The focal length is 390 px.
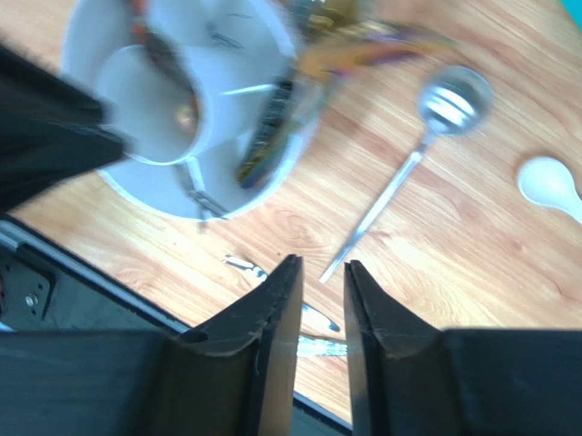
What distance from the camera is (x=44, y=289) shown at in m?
0.447

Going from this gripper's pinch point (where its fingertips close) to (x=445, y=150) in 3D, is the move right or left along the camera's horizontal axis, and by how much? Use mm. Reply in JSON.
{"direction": "right", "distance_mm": 106}

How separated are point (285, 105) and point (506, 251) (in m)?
0.220

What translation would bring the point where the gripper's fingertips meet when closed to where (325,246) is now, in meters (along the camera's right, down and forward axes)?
(0.020, 0.009, 0.199)

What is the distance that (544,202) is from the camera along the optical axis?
0.274 meters

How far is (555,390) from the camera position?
0.029 m

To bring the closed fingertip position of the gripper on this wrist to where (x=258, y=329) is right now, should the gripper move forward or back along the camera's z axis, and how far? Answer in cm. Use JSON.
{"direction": "back", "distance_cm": 7.0}

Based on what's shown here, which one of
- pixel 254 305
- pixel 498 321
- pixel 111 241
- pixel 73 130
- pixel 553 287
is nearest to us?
pixel 254 305

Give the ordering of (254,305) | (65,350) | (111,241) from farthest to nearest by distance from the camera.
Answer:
1. (111,241)
2. (254,305)
3. (65,350)

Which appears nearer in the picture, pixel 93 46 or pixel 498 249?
pixel 93 46

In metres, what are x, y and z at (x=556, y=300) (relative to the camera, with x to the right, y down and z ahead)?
(0.223, 0.070, 0.309)

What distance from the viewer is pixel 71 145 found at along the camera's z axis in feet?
0.536

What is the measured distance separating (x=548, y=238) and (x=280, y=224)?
0.726ft

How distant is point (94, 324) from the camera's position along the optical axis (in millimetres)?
458

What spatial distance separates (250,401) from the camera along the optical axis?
6.5 cm

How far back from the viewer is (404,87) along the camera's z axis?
11.10 inches

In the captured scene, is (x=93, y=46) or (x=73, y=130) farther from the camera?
(x=93, y=46)

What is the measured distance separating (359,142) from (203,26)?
139 mm

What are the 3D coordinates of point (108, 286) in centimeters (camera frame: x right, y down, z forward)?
(-19.4, 7.3, 43.6)

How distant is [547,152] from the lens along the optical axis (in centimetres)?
27.1

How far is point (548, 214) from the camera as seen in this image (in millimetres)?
286

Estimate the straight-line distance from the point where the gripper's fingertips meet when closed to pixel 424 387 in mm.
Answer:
105

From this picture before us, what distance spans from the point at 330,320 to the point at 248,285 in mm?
86

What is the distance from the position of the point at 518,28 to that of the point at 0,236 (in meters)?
0.527

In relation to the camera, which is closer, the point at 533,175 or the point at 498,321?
the point at 533,175

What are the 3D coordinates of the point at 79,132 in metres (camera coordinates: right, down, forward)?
(-0.083, -0.034, 0.161)

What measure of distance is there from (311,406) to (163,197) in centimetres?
29.8
